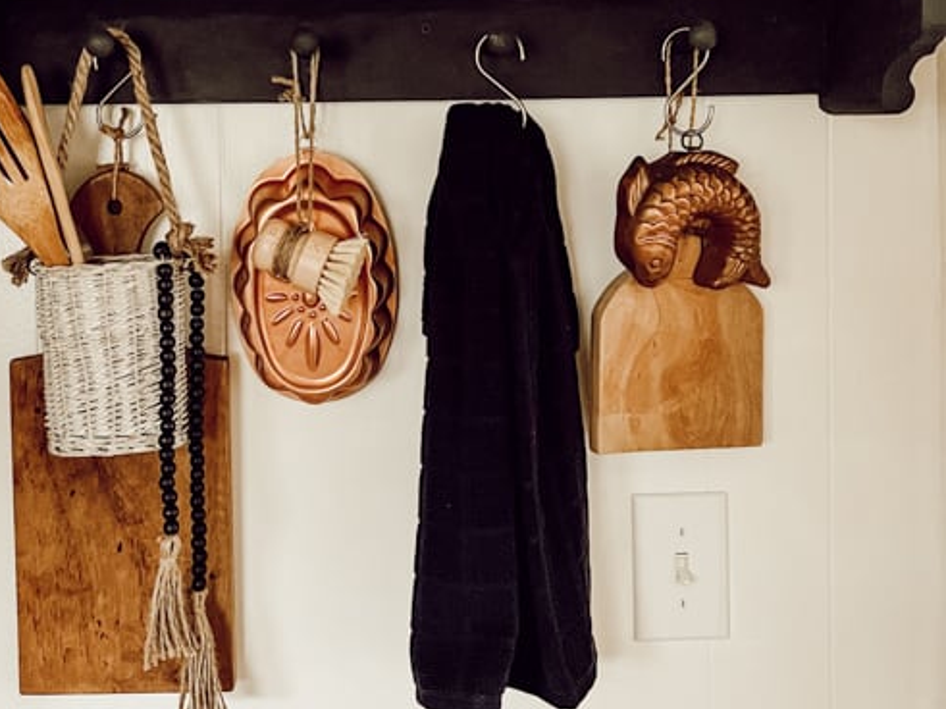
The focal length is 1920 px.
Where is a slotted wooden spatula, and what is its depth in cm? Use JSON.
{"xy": [0, 162], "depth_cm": 146.9}
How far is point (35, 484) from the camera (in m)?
1.55
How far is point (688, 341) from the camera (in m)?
1.53
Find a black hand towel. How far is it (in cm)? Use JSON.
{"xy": [498, 428], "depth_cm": 145.7}
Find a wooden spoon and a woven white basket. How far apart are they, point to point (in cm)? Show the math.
Wooden spoon: at (51, 164), depth ≈ 146.8 cm
Woven white basket: at (101, 355), depth ≈ 143.1 cm
Difference across the image ≈ 14.9 cm
Depth difference = 146.8 − 143.1 = 3.7 cm
Straight-line distance = √(difference across the image² + depth difference²) = √(14.9² + 3.7²) = 15.4 cm
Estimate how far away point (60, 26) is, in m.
1.53
